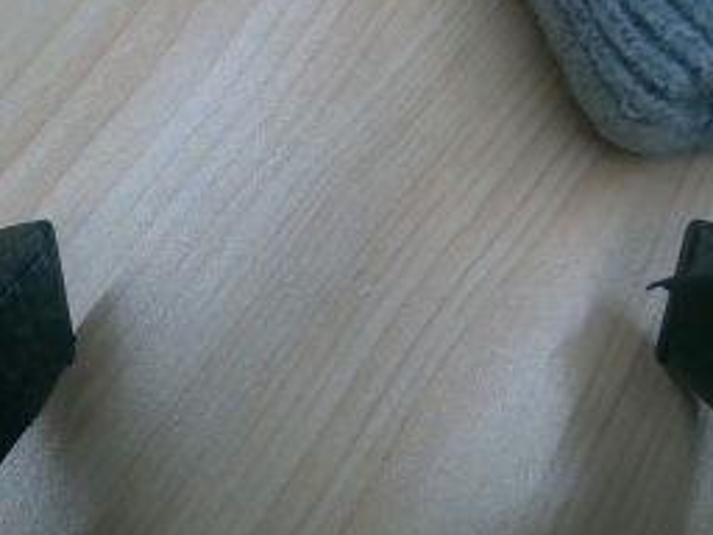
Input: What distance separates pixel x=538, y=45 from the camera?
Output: 12.1cm.
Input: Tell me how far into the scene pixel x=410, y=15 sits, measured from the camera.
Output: 12.2cm.
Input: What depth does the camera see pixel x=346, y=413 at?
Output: 9.4cm.
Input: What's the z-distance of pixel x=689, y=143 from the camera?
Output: 10.8cm.
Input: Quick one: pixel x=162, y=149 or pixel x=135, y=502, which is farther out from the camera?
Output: Pixel x=162, y=149.
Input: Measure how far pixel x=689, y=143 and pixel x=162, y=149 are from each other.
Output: 9.4cm.
